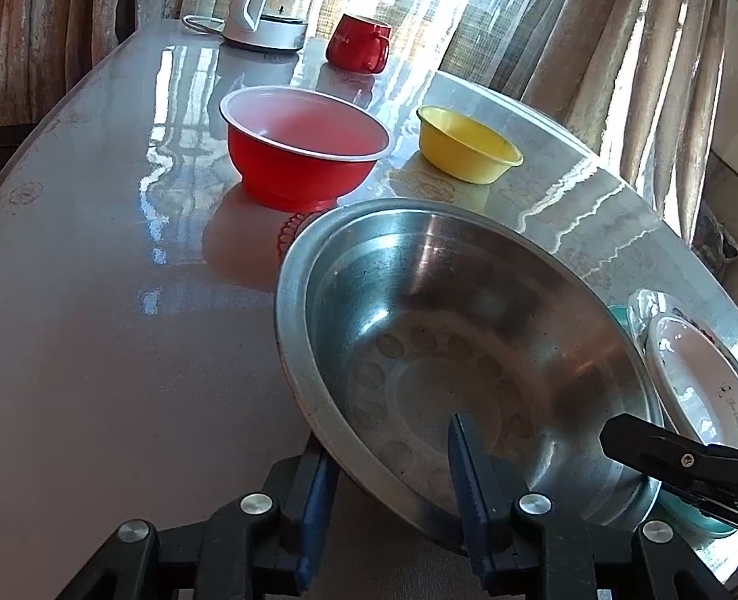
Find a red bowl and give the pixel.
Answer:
[305, 147]

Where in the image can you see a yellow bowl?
(468, 143)

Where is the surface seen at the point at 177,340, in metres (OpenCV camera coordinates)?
(-0.084, 0.017, 0.169)

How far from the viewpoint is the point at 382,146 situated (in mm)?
261

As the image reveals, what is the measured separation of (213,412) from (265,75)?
443mm

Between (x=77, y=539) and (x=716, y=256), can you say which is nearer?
(x=77, y=539)

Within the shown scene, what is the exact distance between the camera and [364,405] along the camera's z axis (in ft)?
0.553

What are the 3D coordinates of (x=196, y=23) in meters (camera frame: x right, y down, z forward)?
(-0.301, -0.474, 0.553)

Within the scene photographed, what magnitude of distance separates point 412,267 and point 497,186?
267 millimetres

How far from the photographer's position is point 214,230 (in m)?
0.226

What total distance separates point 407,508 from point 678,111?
1567 millimetres

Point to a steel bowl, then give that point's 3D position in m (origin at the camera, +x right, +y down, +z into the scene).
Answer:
(451, 343), at (0.041, 0.022, 0.203)

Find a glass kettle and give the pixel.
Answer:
(278, 5)

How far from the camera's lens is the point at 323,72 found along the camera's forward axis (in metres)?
0.527

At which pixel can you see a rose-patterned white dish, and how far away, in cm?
[701, 377], 26.2 cm

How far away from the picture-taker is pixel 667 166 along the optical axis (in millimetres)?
1167

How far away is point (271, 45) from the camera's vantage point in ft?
1.700

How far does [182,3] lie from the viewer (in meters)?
0.735

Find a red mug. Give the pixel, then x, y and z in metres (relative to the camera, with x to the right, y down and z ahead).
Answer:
[359, 42], at (-0.018, -0.382, 0.533)

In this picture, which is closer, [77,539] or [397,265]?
[77,539]

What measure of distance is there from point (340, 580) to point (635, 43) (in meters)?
1.335

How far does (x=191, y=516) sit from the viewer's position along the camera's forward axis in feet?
0.396

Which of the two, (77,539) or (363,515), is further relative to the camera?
(363,515)
